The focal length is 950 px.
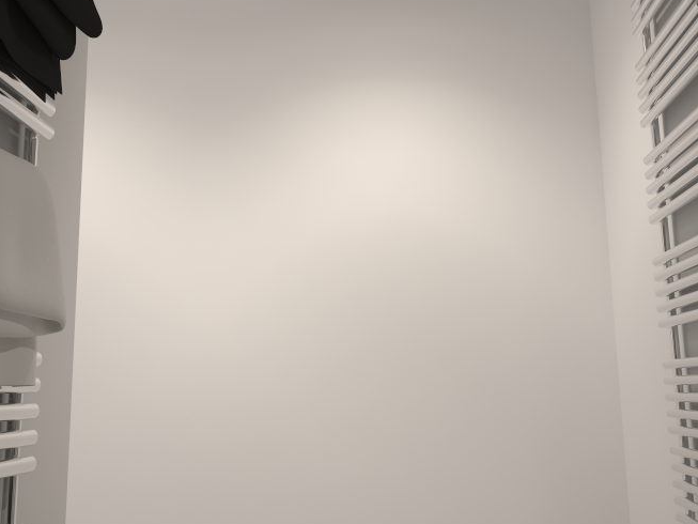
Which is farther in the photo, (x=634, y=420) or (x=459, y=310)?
(x=459, y=310)

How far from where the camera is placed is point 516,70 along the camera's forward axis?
293cm

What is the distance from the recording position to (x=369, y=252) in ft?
9.46

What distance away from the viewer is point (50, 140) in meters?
1.47

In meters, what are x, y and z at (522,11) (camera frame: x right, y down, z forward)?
(0.55, -0.79, 2.96)

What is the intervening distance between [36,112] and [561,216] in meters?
1.87

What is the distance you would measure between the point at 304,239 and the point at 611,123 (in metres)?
0.97

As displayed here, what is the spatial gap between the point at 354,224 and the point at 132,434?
911 mm

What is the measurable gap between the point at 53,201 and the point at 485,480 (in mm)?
1870

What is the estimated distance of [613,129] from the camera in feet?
8.91

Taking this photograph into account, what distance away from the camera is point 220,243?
2.91 m

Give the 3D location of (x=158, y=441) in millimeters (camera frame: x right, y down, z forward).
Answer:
(-563, 526, 2844)

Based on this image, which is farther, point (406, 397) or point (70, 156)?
point (406, 397)

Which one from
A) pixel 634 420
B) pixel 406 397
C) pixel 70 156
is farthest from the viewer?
pixel 406 397

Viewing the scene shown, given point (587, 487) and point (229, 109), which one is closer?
point (587, 487)

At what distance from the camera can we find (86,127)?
2987 mm

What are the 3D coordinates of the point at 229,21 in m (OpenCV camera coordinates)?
(-0.39, -0.78, 3.01)

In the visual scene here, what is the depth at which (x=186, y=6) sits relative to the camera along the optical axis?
3.02 metres

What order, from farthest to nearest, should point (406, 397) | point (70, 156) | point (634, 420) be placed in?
point (406, 397)
point (634, 420)
point (70, 156)

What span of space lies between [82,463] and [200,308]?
1.86 ft

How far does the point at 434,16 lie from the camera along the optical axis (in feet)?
9.75

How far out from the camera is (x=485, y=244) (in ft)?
9.41

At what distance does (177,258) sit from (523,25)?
4.28 feet
